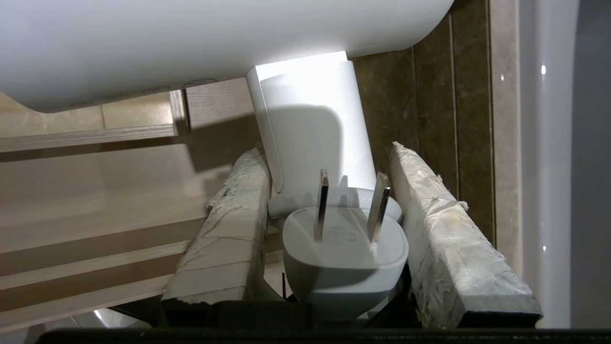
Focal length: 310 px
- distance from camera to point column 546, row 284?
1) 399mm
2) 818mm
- 1
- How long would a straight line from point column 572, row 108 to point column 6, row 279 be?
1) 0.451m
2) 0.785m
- 2
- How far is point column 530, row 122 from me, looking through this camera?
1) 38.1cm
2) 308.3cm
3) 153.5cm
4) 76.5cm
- 1
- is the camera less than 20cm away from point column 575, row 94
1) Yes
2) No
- 2
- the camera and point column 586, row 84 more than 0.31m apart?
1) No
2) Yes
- 2
